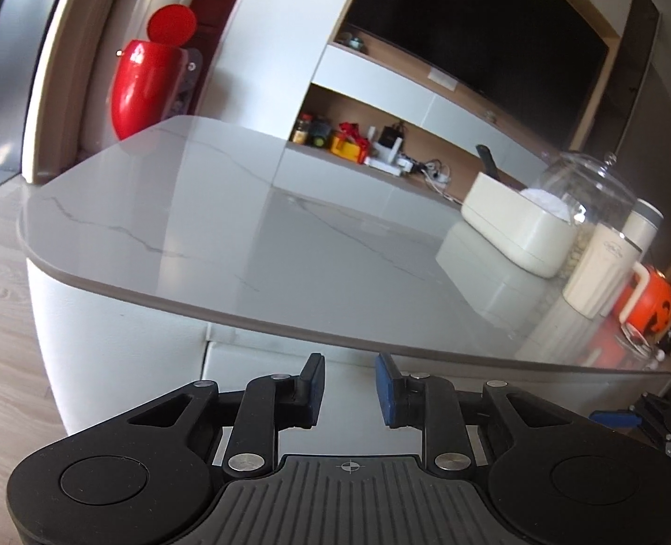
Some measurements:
Which object lies further away from the lens, pixel (454, 131) or pixel (626, 366)? pixel (454, 131)
Guess how far the dark television @ (479, 38) is from the lens. (Unit: mm)
Answer 'N/A' if you can't see it. roughly 1501 mm
Find an orange pumpkin-face mug. Give the pixel, then the depth in mm. Answer 'N/A' if you can't see it. (650, 307), 456 mm
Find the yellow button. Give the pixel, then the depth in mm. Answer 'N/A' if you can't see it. N/A
Guess how far pixel (516, 105) is from the lens. (Unit: mm) roughly 1745 mm
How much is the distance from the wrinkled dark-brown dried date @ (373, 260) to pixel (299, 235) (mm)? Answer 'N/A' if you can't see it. N/A
